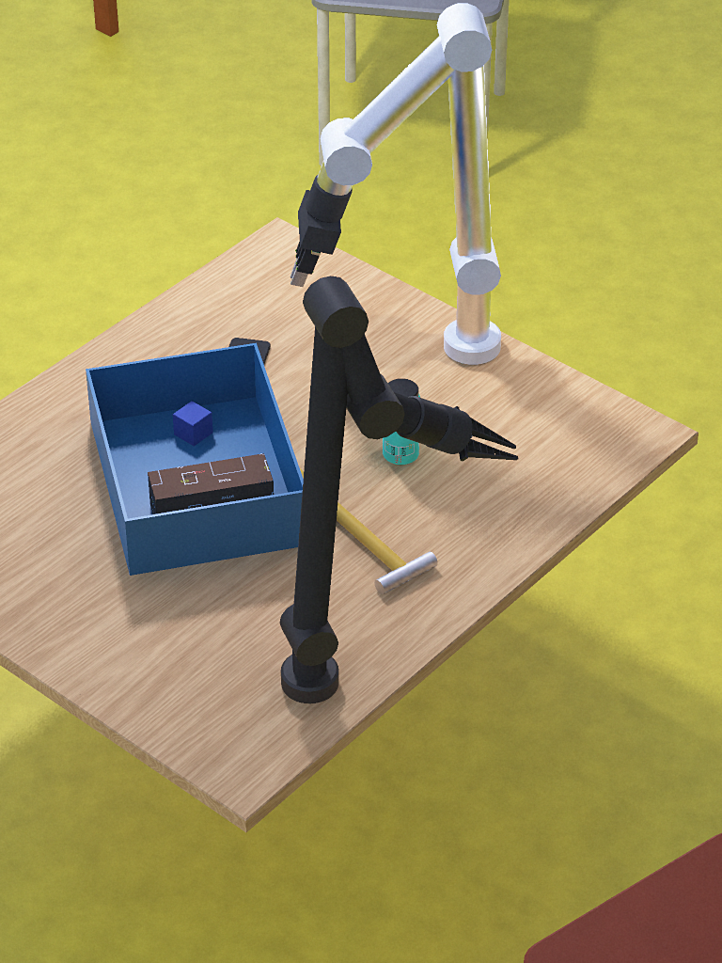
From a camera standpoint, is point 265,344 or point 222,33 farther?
point 222,33

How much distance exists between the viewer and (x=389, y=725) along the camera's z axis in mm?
4602

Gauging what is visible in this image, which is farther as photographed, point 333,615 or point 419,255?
point 419,255

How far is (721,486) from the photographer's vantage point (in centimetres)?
510.2

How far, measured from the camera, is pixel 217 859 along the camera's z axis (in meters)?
4.363

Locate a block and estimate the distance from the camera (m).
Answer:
(193, 423), 4.244 m

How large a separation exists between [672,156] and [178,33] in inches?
53.54

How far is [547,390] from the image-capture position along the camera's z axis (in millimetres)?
4390

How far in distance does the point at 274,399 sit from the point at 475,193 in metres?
0.493

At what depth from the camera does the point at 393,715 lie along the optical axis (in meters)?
4.622

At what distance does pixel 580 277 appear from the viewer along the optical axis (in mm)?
5640

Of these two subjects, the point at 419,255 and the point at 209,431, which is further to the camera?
the point at 419,255

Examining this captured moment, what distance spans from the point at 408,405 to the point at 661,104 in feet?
9.414

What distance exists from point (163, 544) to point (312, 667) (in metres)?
0.377

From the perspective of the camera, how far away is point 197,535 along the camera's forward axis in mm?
4014

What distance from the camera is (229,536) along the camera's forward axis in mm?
4032

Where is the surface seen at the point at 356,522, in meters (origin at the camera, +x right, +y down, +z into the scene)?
(-0.007, 0.068, 4.093)

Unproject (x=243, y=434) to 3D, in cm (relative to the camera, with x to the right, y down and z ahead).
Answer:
(-20.4, -8.3, 429.7)
